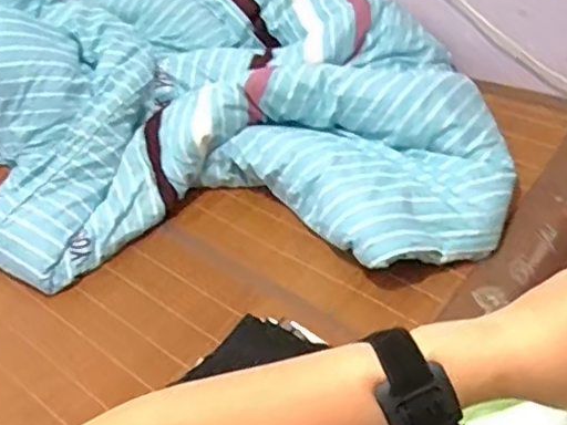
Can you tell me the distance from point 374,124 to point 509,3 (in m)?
0.464

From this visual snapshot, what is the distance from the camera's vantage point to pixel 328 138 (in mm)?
1287

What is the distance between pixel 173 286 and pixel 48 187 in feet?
1.032

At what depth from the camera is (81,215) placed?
1.240 meters

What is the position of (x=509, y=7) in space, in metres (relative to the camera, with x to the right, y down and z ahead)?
(0.496, -0.454, 1.476)

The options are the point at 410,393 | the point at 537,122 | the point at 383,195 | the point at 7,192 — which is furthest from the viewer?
the point at 537,122

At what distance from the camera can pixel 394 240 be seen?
1.104 metres

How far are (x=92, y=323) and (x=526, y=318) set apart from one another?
98.8cm

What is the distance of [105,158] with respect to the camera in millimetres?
1282

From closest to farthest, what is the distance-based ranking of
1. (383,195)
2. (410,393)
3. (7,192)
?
(410,393) → (383,195) → (7,192)

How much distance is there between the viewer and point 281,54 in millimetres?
1527

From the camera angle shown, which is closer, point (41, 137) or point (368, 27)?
point (41, 137)

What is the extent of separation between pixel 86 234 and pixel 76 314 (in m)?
0.151

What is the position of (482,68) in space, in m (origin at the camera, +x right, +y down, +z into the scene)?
(0.465, -0.341, 1.575)

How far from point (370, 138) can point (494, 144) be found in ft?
0.763

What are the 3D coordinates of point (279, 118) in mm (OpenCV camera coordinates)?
(-9, -190, 1326)

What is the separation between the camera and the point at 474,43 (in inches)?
61.17

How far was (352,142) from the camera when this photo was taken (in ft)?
4.268

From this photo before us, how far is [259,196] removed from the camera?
1359mm

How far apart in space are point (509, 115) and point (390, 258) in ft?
1.872

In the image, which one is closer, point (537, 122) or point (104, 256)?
point (104, 256)

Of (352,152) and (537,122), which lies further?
(537,122)

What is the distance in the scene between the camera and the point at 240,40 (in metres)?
1.580
